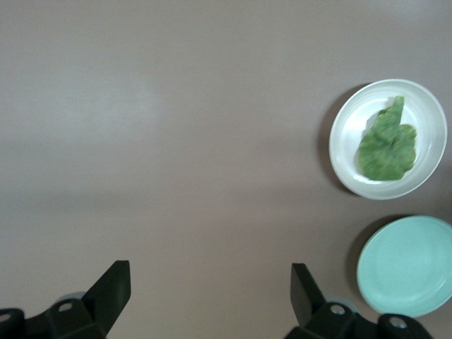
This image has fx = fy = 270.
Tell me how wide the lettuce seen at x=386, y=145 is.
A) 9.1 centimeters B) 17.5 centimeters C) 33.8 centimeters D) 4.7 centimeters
A) 9.1 centimeters
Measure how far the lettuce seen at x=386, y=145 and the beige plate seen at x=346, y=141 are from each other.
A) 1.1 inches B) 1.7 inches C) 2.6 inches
C) 2.6 inches
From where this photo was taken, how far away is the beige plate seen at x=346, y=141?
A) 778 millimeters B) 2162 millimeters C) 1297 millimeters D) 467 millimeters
D) 467 millimeters
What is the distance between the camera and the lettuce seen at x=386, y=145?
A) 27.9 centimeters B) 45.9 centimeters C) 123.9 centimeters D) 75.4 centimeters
B) 45.9 centimeters
